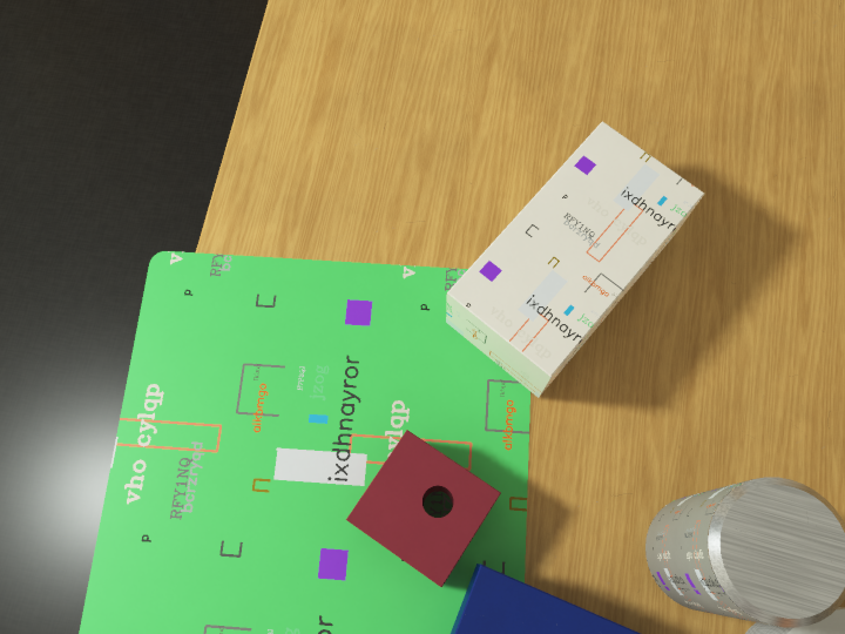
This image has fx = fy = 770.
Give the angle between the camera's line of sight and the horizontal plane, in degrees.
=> 73°
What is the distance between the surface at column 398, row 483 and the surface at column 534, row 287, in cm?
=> 13.9 cm
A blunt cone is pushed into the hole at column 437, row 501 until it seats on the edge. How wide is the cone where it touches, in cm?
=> 1.8 cm
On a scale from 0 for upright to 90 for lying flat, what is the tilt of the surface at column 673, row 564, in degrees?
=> 0°
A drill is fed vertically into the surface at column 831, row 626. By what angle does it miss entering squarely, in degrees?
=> 0°
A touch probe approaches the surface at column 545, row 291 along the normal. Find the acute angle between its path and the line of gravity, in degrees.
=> 0°
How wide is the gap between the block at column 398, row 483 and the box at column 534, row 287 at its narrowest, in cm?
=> 6.7 cm
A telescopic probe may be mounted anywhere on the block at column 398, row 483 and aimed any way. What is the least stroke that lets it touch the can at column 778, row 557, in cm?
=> 9.2 cm
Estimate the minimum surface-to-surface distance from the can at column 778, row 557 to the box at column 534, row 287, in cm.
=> 9.9 cm
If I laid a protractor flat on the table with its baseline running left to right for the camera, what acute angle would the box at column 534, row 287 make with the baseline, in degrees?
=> 49°
